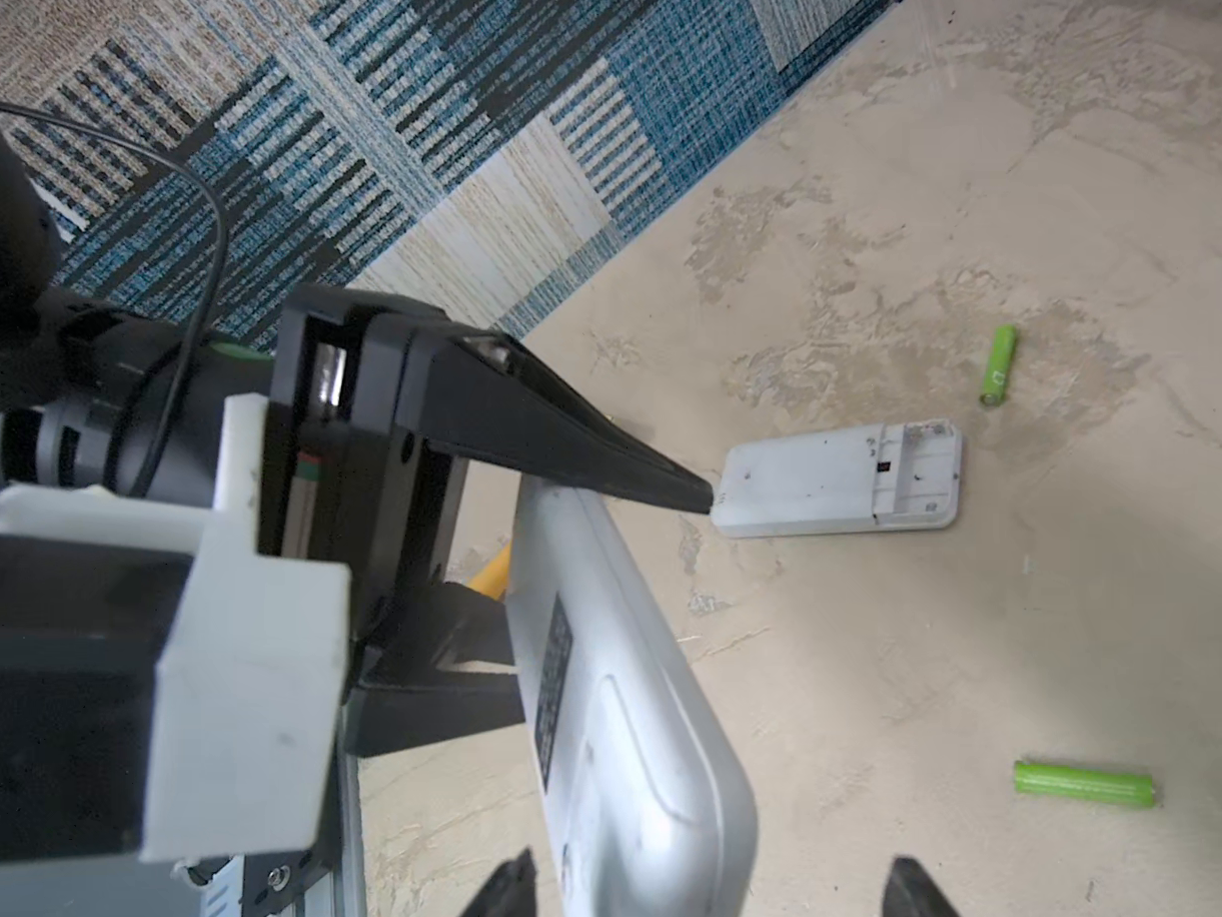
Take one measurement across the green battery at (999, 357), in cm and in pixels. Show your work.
Real span: about 4.5 cm
Opposite edges: (989, 407), (1007, 325)
Span in the image = sqrt((1007 - 989)^2 + (407 - 325)^2) = 84 px
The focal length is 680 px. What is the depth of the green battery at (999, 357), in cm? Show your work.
Distance from the camera = focal length * real span / span in the image = 680 * 4.5 / 84 = 36.4 cm
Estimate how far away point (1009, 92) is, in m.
0.461
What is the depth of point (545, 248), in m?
0.668
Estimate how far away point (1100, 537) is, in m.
0.284
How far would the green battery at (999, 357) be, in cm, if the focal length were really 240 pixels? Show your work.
Distance from the camera = focal length * real span / span in the image = 240 * 4.5 / 84 = 12.9 cm
